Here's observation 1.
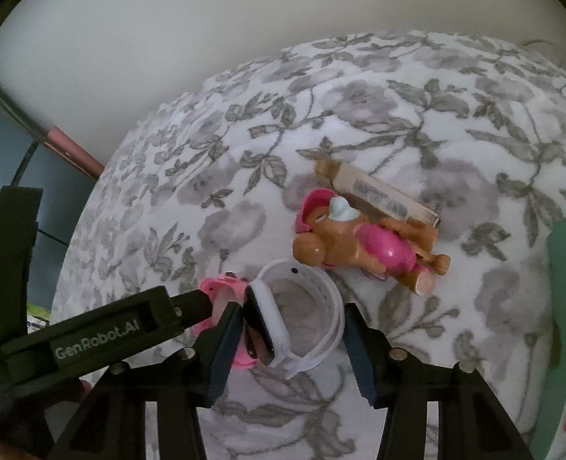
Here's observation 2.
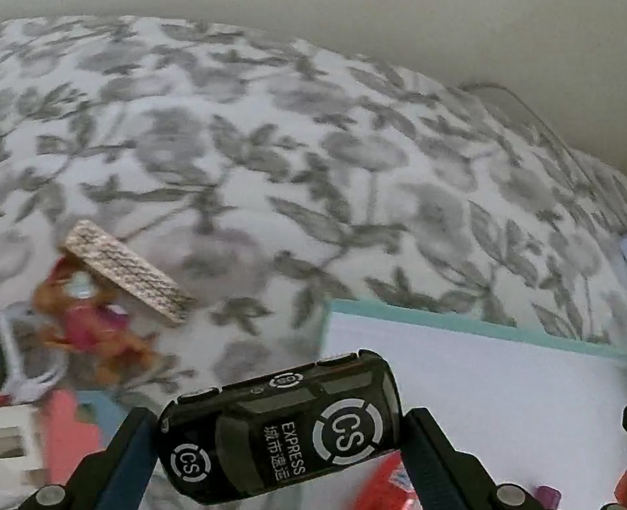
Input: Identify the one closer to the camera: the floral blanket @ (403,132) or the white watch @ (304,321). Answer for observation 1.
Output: the white watch
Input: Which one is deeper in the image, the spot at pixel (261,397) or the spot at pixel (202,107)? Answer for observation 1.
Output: the spot at pixel (202,107)
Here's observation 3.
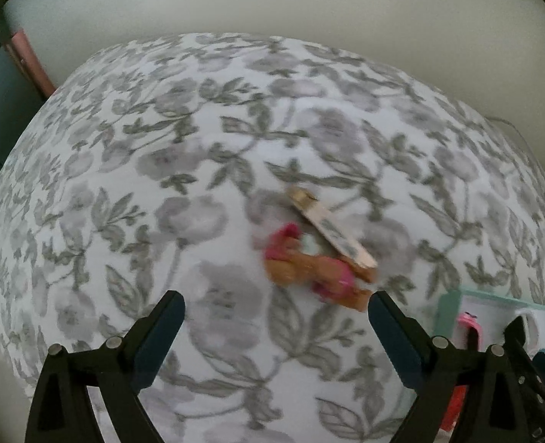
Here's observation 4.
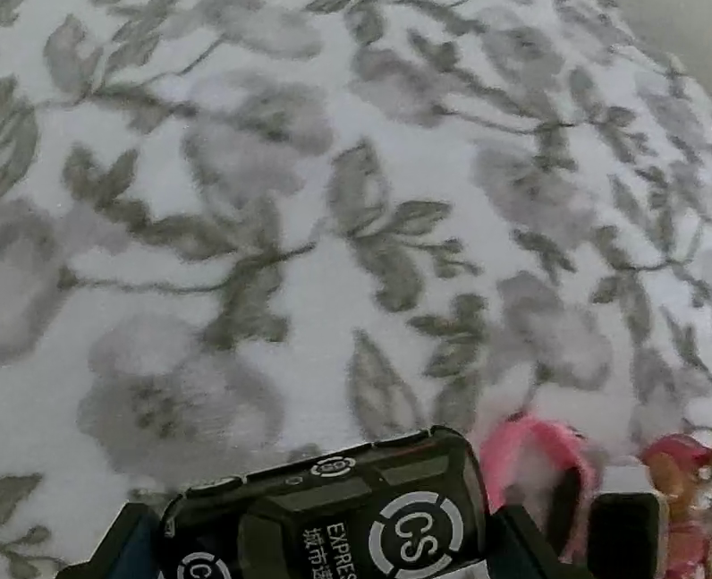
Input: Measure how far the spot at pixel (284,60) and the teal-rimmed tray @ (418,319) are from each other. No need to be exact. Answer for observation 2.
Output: 287 mm
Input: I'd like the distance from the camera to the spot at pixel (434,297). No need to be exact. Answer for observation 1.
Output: 104 mm
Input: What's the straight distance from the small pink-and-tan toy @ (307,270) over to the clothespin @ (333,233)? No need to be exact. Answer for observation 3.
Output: 38 mm
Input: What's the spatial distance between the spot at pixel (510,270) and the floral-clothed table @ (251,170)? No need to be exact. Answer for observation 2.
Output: 210 mm
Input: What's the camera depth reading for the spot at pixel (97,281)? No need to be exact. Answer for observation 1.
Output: 283 mm
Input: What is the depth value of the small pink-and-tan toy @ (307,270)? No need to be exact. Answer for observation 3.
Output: 141 mm
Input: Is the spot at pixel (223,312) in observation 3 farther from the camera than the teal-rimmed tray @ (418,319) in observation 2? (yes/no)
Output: no
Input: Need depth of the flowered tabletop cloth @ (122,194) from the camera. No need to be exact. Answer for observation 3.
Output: 205 mm
